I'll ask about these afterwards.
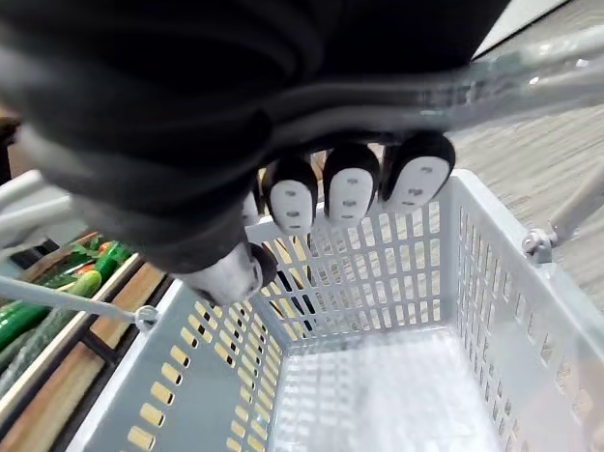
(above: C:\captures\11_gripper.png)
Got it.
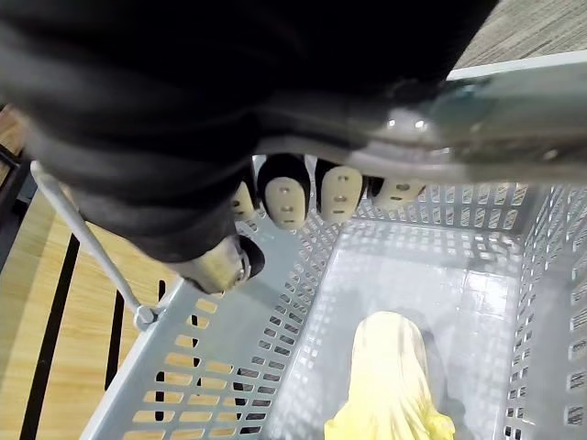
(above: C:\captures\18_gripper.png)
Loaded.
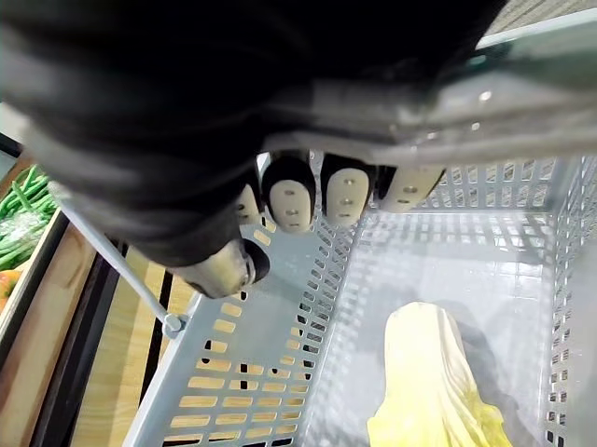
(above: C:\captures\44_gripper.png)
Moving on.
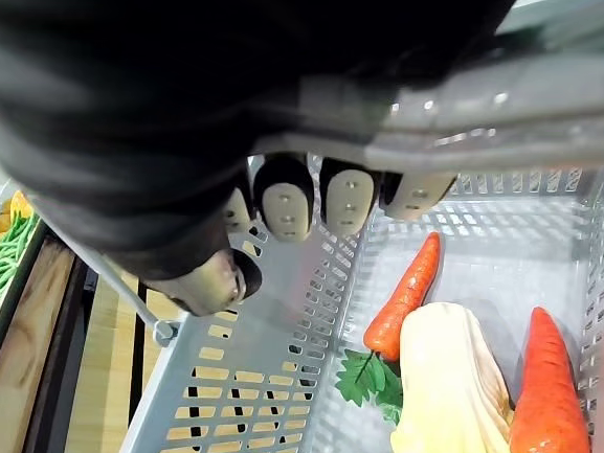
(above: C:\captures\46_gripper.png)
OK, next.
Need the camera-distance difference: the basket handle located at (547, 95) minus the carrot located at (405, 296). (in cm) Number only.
-22.4
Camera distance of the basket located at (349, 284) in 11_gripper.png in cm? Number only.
31.4
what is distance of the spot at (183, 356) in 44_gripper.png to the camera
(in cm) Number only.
16.9
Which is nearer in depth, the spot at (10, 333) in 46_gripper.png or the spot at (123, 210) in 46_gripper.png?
spot at (123, 210) in 46_gripper.png
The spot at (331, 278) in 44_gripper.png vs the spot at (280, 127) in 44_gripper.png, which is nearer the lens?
spot at (280, 127) in 44_gripper.png
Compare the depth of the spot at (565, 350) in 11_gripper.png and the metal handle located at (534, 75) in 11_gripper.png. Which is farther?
spot at (565, 350) in 11_gripper.png
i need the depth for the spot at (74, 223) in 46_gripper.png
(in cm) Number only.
6.0
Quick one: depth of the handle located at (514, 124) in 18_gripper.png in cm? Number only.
5.1
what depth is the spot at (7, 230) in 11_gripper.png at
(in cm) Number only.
7.8
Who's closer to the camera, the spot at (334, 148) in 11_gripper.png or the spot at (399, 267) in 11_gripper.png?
spot at (334, 148) in 11_gripper.png
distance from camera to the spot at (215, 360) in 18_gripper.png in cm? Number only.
21.9
